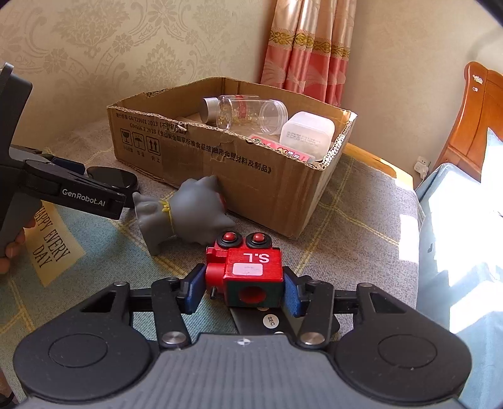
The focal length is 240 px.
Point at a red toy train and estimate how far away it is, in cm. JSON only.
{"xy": [251, 271], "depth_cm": 12.5}
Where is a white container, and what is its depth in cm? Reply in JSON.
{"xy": [306, 132], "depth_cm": 26.8}
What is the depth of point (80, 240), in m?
0.181
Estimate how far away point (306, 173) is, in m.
0.159
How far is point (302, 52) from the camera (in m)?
0.682
